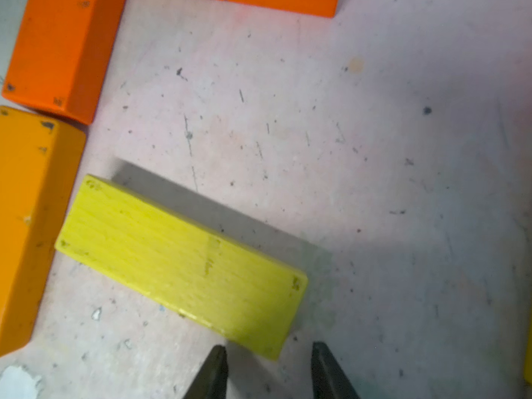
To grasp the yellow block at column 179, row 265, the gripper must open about 2.9 centimetres.
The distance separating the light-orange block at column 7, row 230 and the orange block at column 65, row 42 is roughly 7.1 centimetres.
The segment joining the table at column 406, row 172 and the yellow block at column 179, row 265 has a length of 9.0 centimetres.
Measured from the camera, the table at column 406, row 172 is 9.8 centimetres away.
